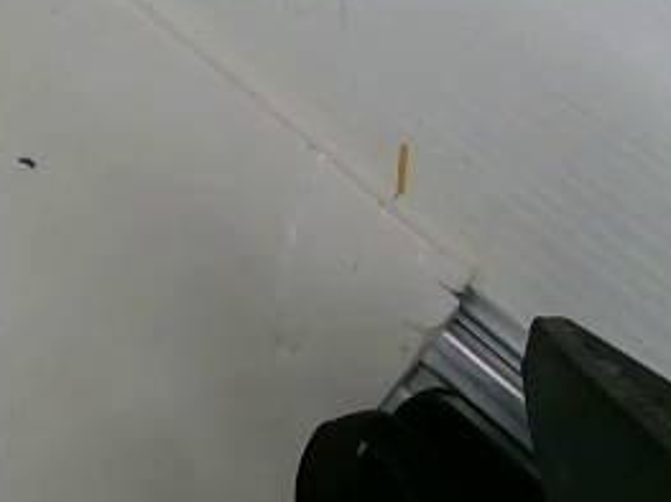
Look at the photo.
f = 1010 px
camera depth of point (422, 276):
243 millimeters.
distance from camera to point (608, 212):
230 millimeters.
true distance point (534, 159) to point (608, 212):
21 millimeters.
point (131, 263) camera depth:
272 millimeters.
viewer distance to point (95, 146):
273 millimeters.
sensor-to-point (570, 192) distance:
233 millimeters.
